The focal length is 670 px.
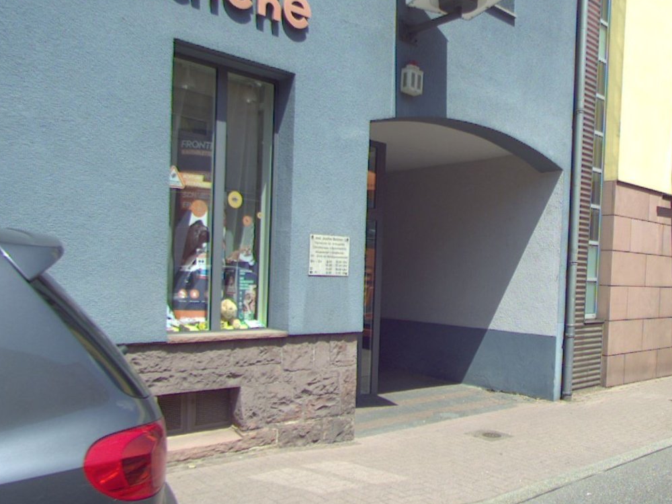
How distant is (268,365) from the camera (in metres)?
5.62

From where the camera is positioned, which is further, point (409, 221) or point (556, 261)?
point (409, 221)

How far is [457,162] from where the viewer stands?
9.84m

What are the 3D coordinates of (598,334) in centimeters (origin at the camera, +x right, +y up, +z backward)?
(382, -115, -933)

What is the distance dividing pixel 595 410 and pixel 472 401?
4.90ft

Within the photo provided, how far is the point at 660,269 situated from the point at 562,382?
3.34m

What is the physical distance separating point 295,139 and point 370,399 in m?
3.56

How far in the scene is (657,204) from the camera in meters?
10.2

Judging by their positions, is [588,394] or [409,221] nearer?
[588,394]

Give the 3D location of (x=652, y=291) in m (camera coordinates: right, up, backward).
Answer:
(5.07, -0.60, -10.21)

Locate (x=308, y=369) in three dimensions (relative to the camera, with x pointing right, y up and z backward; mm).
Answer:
(-240, -1003, -5880)

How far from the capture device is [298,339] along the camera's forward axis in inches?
229

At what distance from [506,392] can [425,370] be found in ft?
5.44

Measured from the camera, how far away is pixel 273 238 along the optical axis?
5.86 m

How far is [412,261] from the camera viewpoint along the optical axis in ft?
34.6

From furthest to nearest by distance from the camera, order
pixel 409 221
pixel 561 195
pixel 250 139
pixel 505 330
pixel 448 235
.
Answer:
pixel 409 221 > pixel 448 235 > pixel 505 330 > pixel 561 195 > pixel 250 139

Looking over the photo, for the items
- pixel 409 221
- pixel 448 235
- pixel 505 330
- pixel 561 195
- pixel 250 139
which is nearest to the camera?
pixel 250 139

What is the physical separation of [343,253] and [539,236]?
146 inches

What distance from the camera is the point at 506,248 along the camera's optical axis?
909cm

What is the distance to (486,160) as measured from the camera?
370 inches

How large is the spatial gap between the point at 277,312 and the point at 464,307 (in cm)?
454

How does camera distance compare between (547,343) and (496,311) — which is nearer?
(547,343)

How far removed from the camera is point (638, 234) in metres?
9.85
